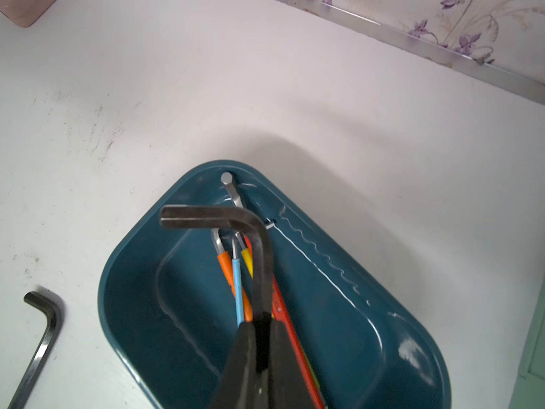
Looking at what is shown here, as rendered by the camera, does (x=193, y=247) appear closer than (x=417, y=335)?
No

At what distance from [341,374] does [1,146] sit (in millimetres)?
452

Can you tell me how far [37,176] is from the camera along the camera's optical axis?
0.252 meters

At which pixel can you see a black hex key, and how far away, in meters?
(259, 269), 0.086 meters

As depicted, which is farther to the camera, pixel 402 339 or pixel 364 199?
pixel 364 199

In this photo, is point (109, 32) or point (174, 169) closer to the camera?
point (174, 169)

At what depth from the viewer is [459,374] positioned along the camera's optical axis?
220mm

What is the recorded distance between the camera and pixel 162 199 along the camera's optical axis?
19.0 cm

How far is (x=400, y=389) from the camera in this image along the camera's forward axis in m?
0.186

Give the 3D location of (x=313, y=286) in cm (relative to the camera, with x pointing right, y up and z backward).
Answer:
(3.9, -7.4, -22.8)

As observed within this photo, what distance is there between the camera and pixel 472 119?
0.876ft

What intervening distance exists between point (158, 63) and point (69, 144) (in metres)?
0.143

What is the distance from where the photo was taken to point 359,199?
248 millimetres

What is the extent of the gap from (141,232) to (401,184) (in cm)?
25.9

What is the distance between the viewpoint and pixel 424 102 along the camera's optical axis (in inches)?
10.64

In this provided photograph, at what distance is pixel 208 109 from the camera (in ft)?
0.878

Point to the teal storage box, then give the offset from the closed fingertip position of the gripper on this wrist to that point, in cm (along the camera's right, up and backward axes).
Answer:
(126, 318), offset (-11.0, -3.5, -7.9)

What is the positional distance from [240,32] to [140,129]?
17.0 centimetres

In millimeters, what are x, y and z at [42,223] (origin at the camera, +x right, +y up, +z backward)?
(-263, -20, -242)
